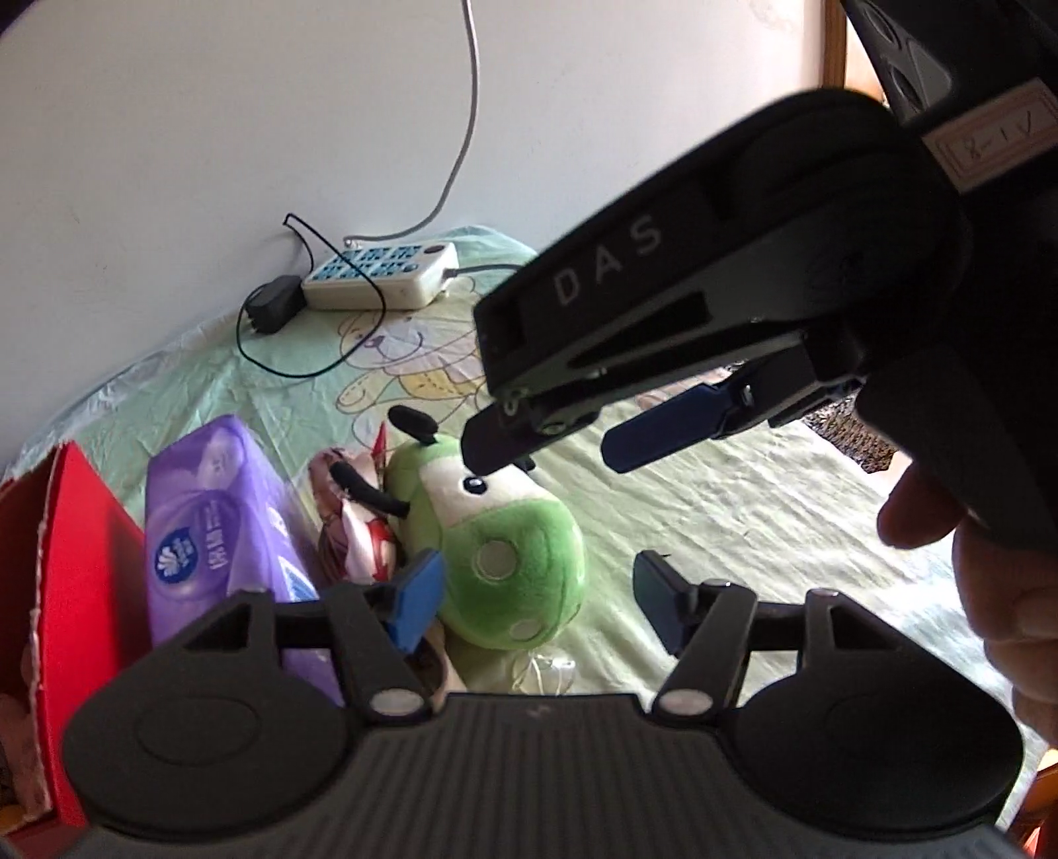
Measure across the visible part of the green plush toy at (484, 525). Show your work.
Physical span: about 10.6 cm
Opposite edges: (426, 415), (546, 641)
Apparent span = sqrt((546 - 426)^2 + (641 - 415)^2) = 256 px
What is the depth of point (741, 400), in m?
0.14
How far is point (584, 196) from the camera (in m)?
0.67
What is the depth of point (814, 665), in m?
0.06
